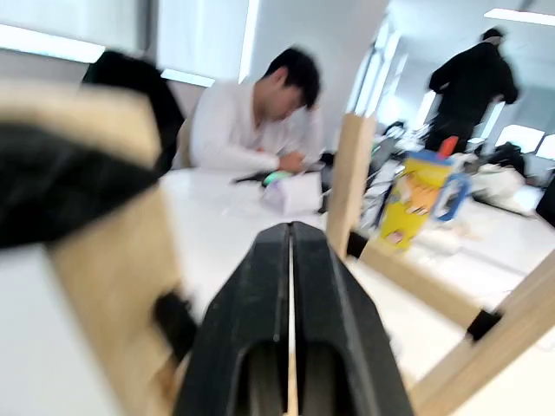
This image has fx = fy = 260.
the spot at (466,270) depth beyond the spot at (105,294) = 463 mm
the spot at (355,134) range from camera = 192 mm
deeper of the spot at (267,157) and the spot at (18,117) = the spot at (267,157)
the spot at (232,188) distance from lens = 749 mm
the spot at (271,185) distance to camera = 653 mm
